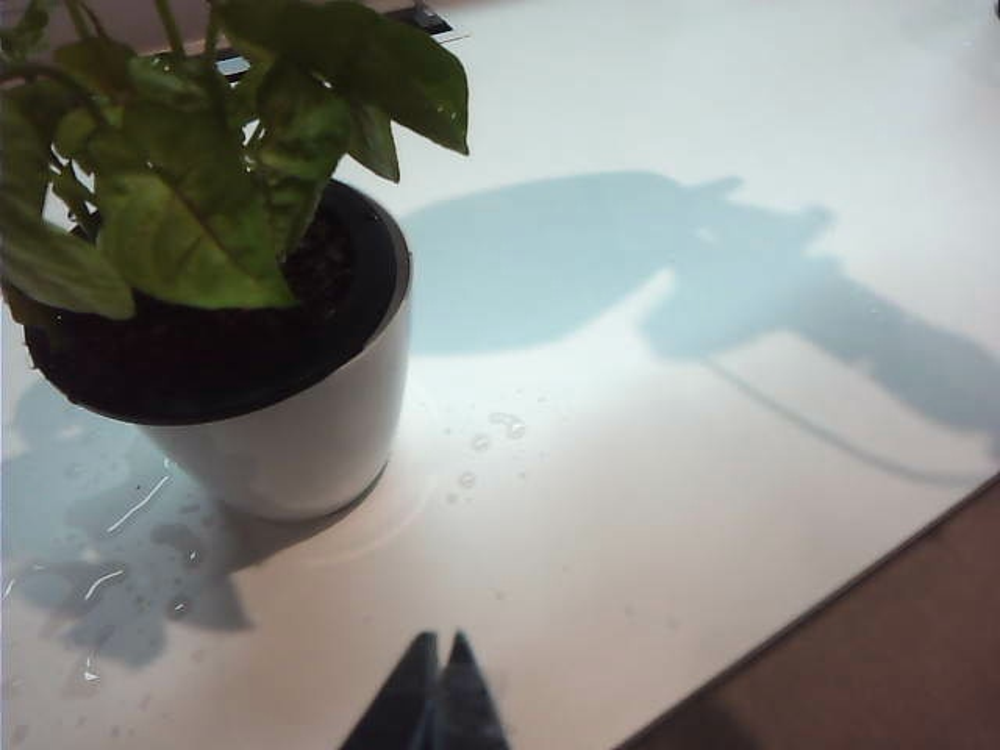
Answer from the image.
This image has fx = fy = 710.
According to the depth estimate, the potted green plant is 16 cm from the camera.
